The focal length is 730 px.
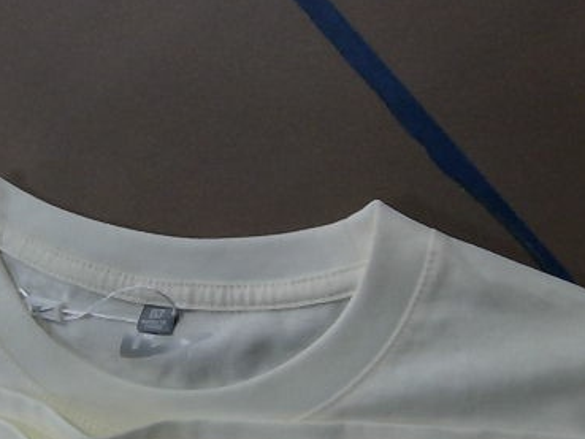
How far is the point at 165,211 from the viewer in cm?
29.3

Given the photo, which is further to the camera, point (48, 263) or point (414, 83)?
point (48, 263)

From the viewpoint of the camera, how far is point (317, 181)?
28.2cm

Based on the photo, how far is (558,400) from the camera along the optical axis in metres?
0.261

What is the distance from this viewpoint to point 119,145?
297 millimetres

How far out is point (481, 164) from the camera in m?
0.271

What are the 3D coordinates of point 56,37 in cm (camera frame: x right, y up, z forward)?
(-10.0, 7.7, 30.3)

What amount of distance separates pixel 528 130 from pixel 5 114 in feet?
0.692

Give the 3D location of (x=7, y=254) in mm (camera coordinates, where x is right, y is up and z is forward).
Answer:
(-121, -15, 301)

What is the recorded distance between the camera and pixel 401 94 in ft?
0.907

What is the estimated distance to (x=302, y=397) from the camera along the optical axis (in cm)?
27.7

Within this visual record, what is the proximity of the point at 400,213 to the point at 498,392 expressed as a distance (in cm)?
7.1

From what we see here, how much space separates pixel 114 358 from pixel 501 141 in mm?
171

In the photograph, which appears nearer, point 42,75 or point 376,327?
point 376,327

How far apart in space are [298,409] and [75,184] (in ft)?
0.424

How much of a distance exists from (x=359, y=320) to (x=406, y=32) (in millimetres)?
108

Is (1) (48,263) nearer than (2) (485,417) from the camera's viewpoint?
No

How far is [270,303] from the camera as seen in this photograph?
283mm

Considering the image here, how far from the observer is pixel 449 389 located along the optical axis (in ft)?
0.875

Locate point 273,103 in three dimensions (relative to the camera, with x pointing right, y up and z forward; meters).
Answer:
(-0.008, 0.045, 0.285)

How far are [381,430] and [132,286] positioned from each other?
4.39 inches
